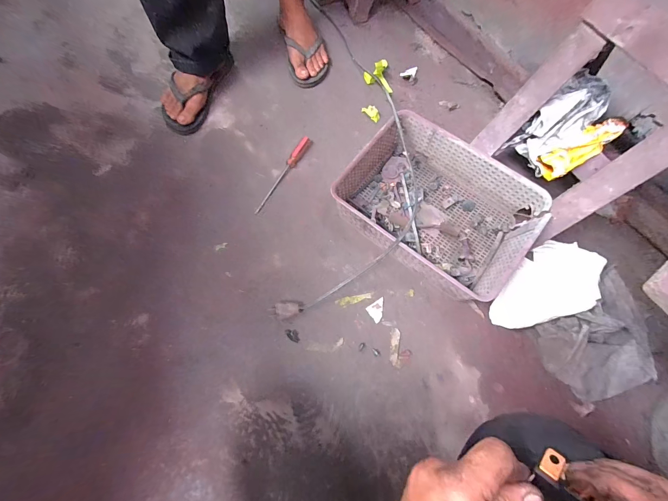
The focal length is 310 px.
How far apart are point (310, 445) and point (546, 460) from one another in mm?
400

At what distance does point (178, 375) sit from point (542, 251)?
0.764 m

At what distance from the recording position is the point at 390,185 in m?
0.684

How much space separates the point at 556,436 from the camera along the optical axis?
0.270 meters

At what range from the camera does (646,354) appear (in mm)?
576

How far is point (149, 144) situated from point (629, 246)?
1100 mm

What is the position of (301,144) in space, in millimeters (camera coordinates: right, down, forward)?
(-74, -245, 707)

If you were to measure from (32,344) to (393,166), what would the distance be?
793mm

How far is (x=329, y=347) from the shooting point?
574mm

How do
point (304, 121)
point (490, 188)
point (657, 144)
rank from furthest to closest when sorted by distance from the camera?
point (304, 121), point (490, 188), point (657, 144)

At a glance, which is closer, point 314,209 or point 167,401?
point 167,401

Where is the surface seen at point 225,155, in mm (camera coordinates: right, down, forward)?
(-252, -221, 713)

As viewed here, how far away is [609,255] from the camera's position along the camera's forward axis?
0.659m

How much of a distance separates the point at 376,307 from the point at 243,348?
10.45 inches

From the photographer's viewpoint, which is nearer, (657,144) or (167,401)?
(657,144)

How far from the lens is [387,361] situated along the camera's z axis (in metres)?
0.570

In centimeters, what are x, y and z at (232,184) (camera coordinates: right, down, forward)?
(-22.9, -15.0, 69.0)

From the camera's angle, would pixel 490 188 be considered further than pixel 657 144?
Yes

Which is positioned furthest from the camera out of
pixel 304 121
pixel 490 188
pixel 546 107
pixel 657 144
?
pixel 304 121

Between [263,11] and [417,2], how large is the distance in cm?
44.6

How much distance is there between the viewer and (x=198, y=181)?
2.269ft

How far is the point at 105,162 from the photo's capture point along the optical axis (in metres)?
0.713

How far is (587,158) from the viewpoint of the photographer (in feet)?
1.809
